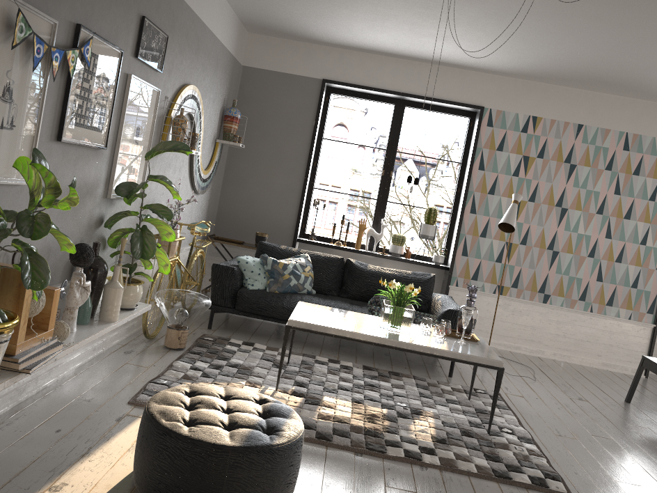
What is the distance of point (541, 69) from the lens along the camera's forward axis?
623 cm

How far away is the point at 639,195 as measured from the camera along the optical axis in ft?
22.4

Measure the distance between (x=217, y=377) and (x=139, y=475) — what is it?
1604 mm

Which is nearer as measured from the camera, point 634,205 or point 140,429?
point 140,429

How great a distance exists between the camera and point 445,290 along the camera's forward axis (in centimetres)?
697

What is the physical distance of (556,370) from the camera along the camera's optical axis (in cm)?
645

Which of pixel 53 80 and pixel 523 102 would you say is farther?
pixel 523 102

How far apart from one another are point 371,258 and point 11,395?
184 inches

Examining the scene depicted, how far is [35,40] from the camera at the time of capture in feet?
8.72

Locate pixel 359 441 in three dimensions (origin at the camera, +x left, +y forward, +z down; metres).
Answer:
(-0.18, 3.59, 1.11)

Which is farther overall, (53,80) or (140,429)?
(53,80)

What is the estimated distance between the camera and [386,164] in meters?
7.12

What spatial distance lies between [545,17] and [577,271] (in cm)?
324

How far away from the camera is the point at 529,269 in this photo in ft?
22.8

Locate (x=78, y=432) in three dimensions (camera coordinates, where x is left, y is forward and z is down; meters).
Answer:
(1.23, 3.08, 0.91)

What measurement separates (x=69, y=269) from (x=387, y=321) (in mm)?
2112

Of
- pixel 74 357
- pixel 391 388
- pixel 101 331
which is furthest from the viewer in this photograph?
pixel 391 388

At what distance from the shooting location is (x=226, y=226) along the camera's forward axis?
707 centimetres

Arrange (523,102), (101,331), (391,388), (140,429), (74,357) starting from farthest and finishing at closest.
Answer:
(523,102)
(391,388)
(74,357)
(101,331)
(140,429)

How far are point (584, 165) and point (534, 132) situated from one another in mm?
663

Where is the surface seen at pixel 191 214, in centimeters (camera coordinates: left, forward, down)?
(135, 601, -32)

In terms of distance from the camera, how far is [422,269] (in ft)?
23.9

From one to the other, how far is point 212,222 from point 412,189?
333cm
